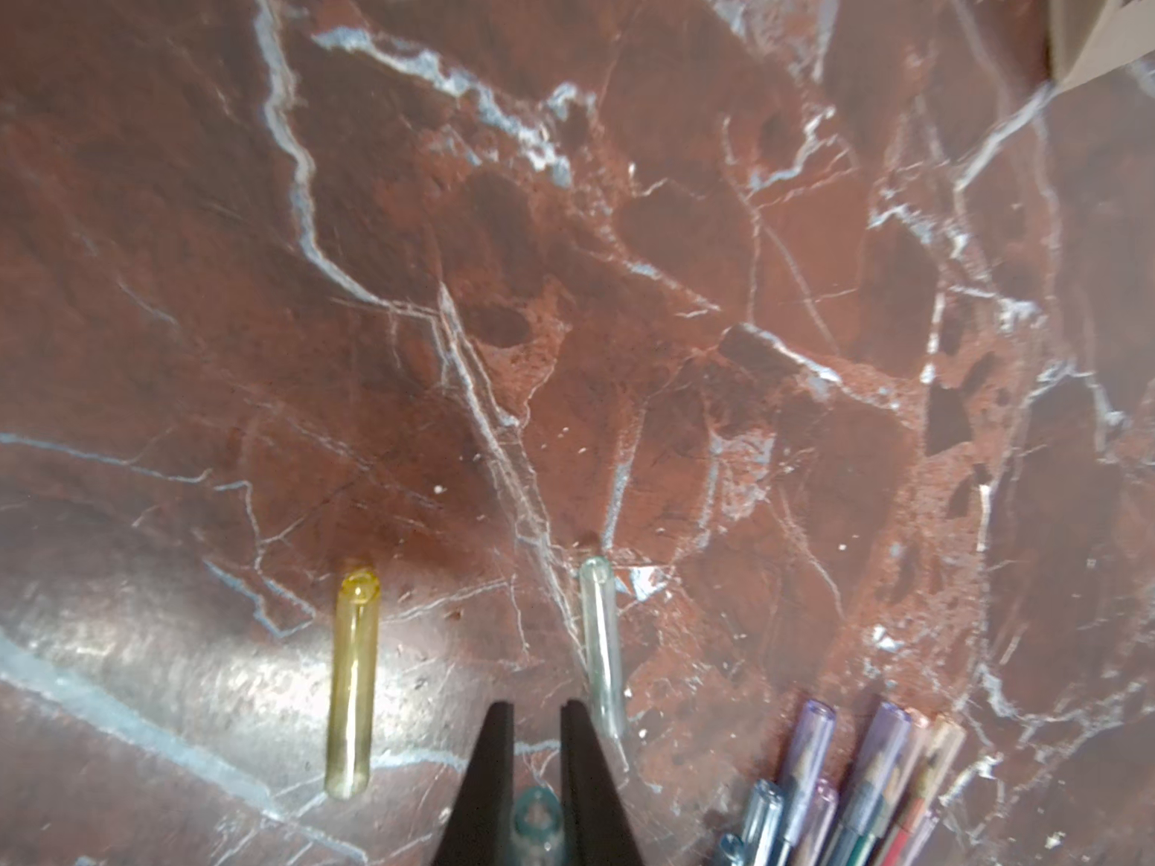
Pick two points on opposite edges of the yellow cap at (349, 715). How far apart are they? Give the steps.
Physical size ≈ 5.6 cm
Opposite edges: (345, 798), (359, 567)
Apparent size = √((359 − 345)² + (798 − 567)²) = 231 px
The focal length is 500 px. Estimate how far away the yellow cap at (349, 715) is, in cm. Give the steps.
Distance = focal length × physical size ÷ apparent size = 500 × 5.6 ÷ 231 = 12.1 cm
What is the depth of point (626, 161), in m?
0.119
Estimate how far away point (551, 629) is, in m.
0.134
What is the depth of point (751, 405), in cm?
14.5
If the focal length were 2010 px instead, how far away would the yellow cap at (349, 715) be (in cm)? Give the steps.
Distance = focal length × physical size ÷ apparent size = 2010 × 5.6 ÷ 231 = 48.7 cm
